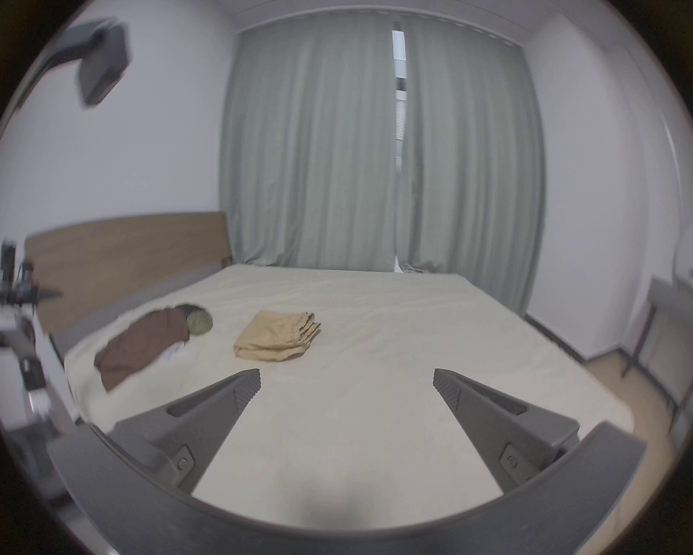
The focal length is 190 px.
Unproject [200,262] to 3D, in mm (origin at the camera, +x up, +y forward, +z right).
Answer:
(117, 1186, -1090)

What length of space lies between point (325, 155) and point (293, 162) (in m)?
0.252

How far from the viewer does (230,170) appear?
1.291 m

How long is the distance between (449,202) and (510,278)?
87.0 centimetres

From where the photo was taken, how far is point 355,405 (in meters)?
0.359

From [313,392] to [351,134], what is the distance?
1.558 metres

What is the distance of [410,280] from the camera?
122.8 cm

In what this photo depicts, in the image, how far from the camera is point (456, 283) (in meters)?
1.202

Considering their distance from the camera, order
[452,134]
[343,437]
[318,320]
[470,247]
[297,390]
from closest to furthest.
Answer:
1. [343,437]
2. [297,390]
3. [318,320]
4. [452,134]
5. [470,247]

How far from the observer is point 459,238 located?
1349 mm

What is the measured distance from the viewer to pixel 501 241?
4.054 feet

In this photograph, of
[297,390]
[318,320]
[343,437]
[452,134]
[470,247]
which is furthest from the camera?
[470,247]

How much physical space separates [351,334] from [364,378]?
20.5 centimetres

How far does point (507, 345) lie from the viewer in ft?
1.684

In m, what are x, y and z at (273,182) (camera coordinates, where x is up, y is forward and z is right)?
(0.764, 1.347, -0.583)

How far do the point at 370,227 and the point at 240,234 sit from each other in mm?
1124

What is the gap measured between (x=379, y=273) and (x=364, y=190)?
62.8 centimetres

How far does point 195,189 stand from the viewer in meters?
1.125

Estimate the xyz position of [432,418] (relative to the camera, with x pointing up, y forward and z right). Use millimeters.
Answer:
(-291, 310, 180)

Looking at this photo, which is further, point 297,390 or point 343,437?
point 297,390

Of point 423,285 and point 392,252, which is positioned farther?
point 392,252

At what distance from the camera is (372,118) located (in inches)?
44.58

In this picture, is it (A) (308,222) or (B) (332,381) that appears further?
(A) (308,222)
